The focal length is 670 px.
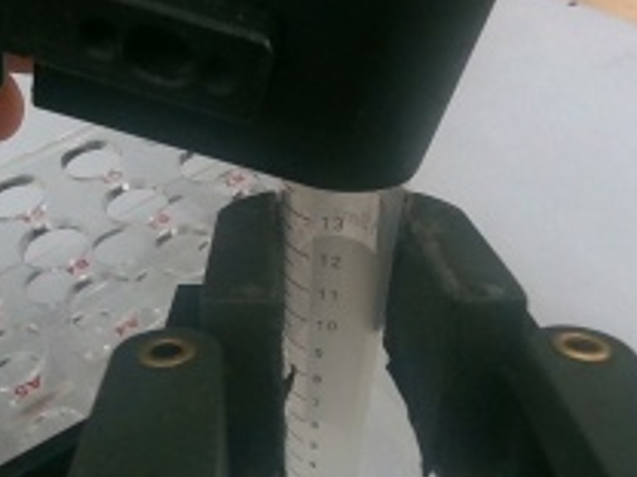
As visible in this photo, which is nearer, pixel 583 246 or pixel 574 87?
pixel 583 246

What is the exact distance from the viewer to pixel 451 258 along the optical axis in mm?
83

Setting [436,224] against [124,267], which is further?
[124,267]

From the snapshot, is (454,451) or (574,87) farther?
(574,87)

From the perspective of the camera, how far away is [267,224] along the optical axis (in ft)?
0.306

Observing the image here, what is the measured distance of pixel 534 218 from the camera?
27.3 centimetres

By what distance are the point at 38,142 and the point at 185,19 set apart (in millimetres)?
269

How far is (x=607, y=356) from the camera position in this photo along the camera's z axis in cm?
7.3

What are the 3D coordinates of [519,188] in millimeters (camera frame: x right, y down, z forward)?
(85, -21, 287)

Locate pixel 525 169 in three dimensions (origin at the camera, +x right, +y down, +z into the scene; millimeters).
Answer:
(90, -30, 295)

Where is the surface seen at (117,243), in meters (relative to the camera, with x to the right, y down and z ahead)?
(-0.051, 0.001, 0.168)

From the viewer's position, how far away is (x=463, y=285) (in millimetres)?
77

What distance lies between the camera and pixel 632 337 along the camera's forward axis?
0.760 ft

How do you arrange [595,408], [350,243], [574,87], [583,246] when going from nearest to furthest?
[595,408], [350,243], [583,246], [574,87]

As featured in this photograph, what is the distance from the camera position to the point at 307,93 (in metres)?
0.074

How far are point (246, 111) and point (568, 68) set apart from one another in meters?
0.320

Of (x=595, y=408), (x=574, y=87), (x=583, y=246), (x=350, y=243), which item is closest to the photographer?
(x=595, y=408)

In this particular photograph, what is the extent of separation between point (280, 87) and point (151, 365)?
0.034 meters

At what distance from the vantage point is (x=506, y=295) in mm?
76

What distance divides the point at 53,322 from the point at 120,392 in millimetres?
96

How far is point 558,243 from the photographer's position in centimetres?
26.3

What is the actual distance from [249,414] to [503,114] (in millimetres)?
277
